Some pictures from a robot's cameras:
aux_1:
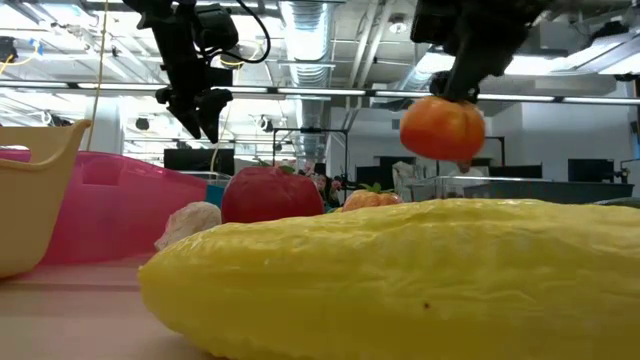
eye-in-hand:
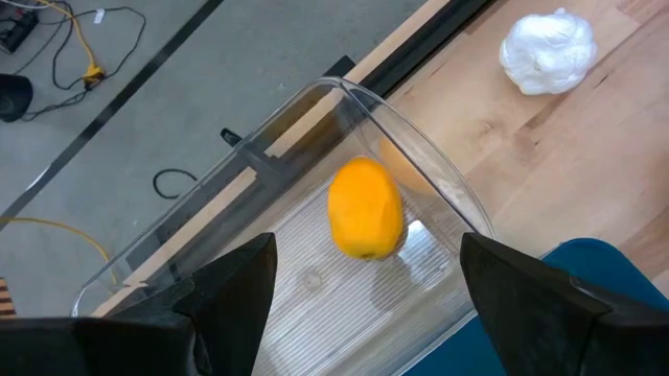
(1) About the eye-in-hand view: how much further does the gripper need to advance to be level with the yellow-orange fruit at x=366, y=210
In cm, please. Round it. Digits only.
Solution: 11
